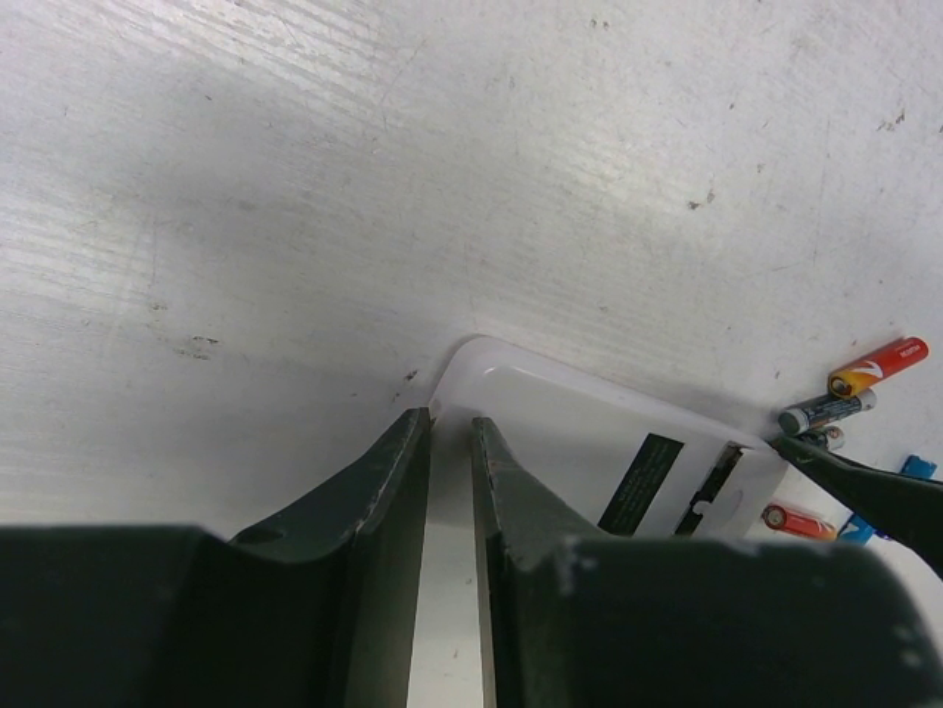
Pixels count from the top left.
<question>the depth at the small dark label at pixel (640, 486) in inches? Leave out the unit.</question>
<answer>7.2</answer>
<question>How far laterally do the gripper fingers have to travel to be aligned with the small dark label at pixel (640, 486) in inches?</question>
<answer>2.3 to the right</answer>
